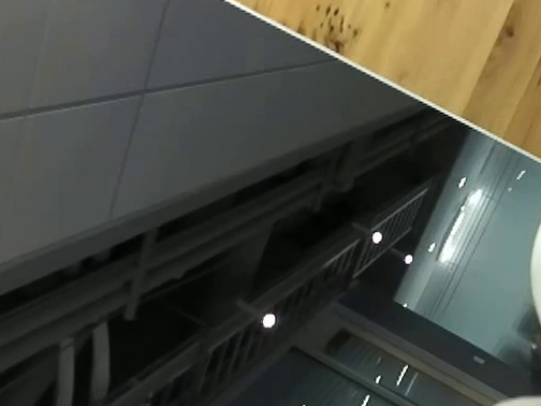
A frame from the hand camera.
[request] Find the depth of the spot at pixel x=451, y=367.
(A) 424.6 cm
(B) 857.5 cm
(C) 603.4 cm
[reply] C
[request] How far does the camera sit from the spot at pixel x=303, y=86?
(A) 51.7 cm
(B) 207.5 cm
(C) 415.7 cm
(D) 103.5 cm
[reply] C
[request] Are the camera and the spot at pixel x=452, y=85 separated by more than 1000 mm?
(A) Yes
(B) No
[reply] A
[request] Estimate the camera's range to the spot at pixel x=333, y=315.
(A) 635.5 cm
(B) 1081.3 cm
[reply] A
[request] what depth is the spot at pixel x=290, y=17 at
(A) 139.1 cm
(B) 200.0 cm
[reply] B
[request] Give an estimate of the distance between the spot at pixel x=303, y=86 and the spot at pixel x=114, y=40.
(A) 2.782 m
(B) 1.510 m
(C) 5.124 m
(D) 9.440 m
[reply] B
